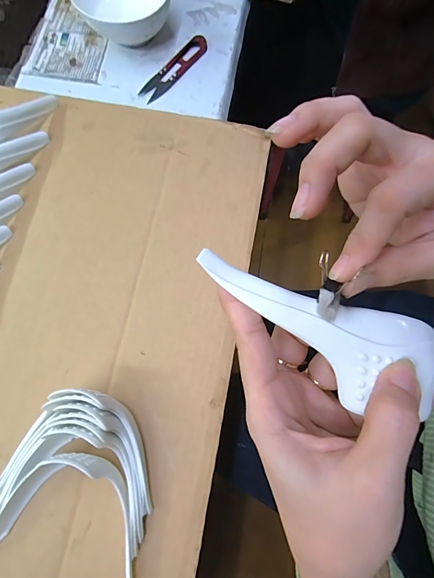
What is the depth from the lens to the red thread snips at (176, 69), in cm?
44.2
